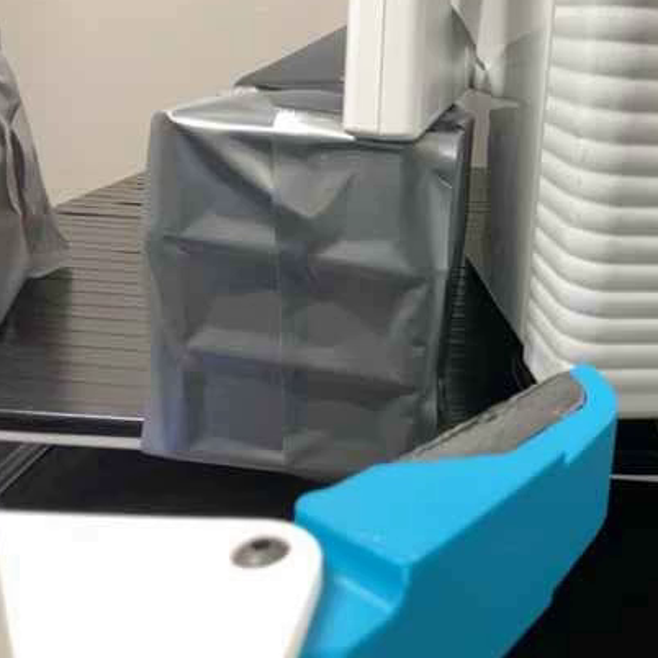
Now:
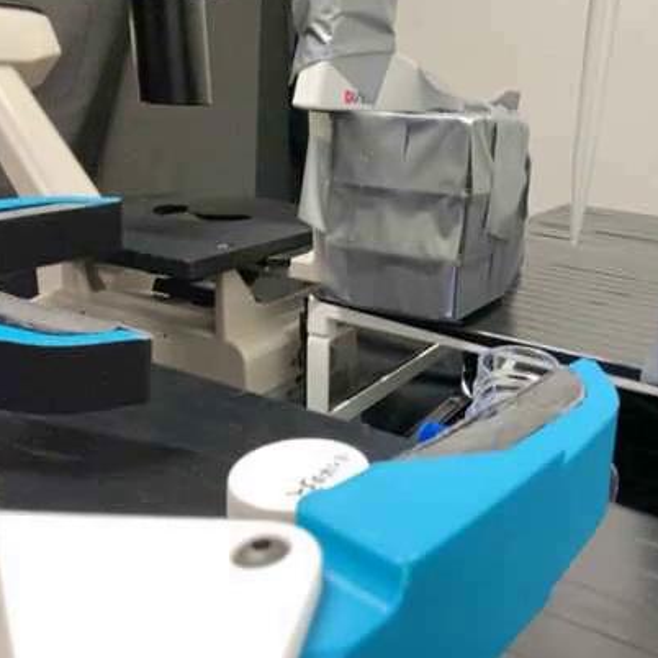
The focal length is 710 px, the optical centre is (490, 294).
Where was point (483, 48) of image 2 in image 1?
out of view
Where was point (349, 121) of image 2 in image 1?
out of view
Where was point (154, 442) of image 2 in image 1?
out of view
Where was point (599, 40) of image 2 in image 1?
out of view
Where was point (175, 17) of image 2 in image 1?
out of view
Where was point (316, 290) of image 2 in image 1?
out of view
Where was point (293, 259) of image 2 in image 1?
out of view
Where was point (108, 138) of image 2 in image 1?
out of view
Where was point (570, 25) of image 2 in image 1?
out of view
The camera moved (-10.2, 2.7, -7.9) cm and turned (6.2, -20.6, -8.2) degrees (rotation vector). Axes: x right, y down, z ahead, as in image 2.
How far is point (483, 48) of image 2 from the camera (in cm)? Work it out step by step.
In image 1: out of view, so can't triangulate
Depth ≈ 92.9 cm
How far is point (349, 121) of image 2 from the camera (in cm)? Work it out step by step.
In image 1: out of view, so can't triangulate
Depth ≈ 39.0 cm
